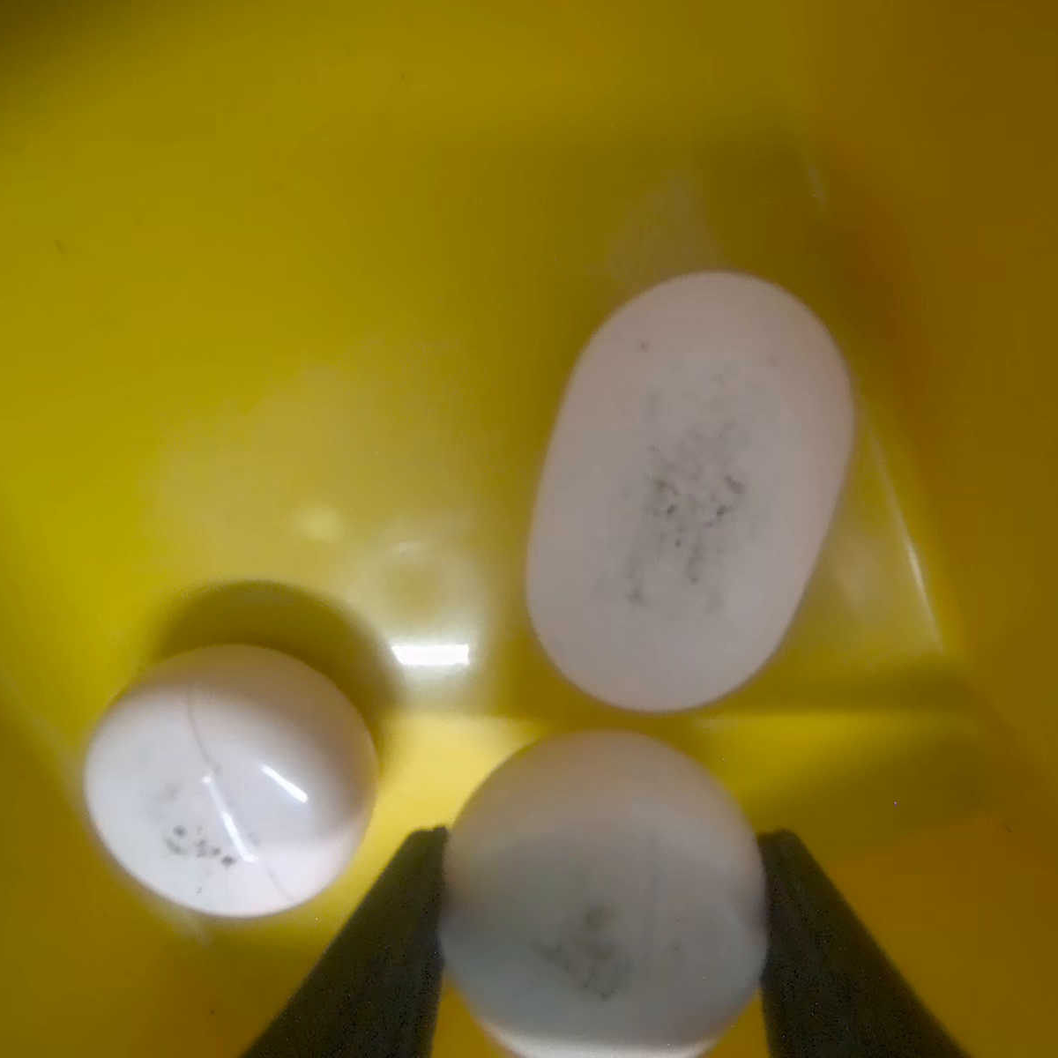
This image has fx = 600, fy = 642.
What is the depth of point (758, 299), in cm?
7.6
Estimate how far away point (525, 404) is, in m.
0.104
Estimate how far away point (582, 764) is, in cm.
8.8
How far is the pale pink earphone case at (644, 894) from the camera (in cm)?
8.5
